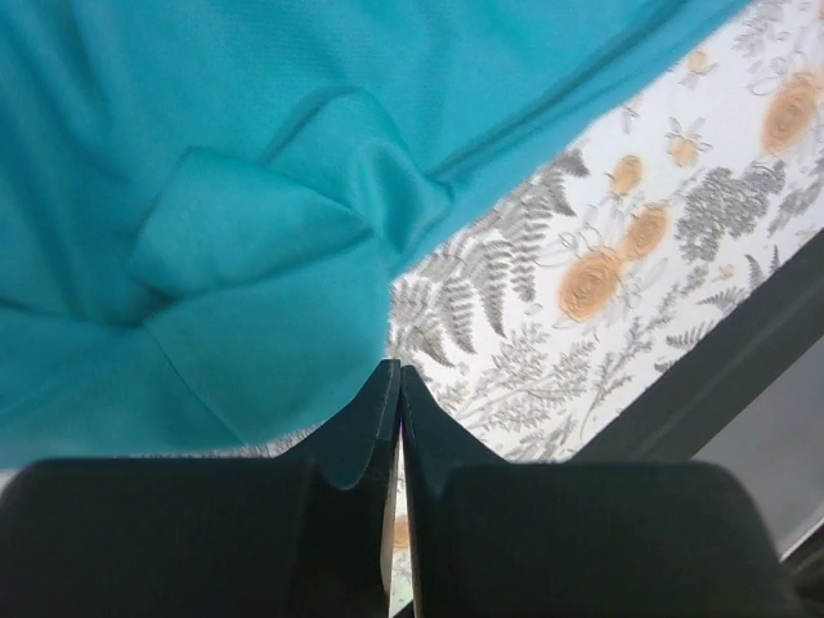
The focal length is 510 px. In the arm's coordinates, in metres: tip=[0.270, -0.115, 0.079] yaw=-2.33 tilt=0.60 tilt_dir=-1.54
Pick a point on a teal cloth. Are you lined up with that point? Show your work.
Teal cloth: pixel (227, 170)
Going straight down, the gripper lands at: (364, 335)
Error right in the picture ≈ -0.033 m
Error up in the picture ≈ 0.054 m
Picture right, in the arm's axes = (cos(yaw), sin(yaw)) = (cos(-2.33), sin(-2.33)) = (-0.688, -0.725)
Picture up, in the arm's axes = (-sin(yaw), cos(yaw)) = (0.725, -0.688)
Move = error right × picture right + error up × picture up = -0.033 × (-0.688, -0.725) + 0.054 × (0.725, -0.688) = (0.062, -0.013) m
Goal = tip + move = (0.270, -0.115) + (0.062, -0.013) = (0.332, -0.128) m
Length of the move = √(0.062² + (-0.013)²) = 0.063 m
Lined up (within 0.02 m)? 0.063 ≥ 0.02, so no
